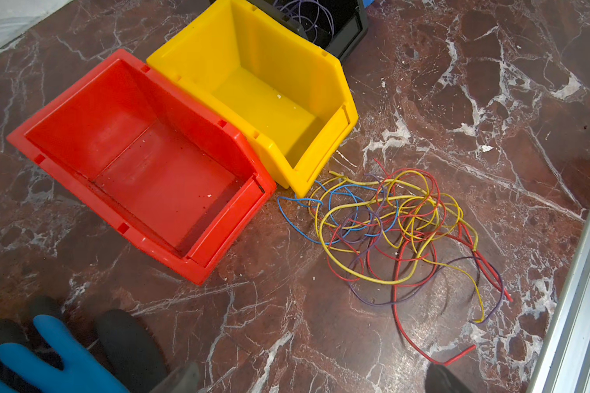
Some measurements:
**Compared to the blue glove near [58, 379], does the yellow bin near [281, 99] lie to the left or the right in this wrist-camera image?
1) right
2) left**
1

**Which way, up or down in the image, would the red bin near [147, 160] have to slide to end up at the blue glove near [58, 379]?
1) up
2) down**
2

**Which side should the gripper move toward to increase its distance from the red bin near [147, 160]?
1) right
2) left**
1

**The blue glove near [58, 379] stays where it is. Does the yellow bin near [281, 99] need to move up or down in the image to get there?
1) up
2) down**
2

